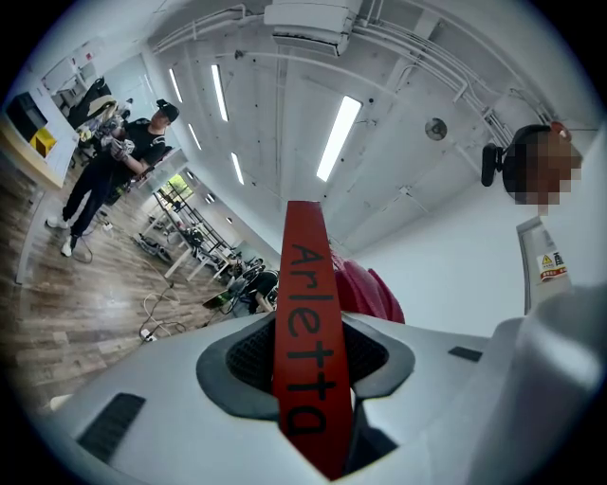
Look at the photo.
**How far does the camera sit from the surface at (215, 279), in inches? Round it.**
152 in

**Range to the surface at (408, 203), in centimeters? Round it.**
170 cm

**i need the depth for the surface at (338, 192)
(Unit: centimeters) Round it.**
280 cm

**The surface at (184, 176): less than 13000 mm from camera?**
yep

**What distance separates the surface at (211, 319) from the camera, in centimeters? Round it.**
196 cm

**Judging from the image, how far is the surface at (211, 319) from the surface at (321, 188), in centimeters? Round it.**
332 cm

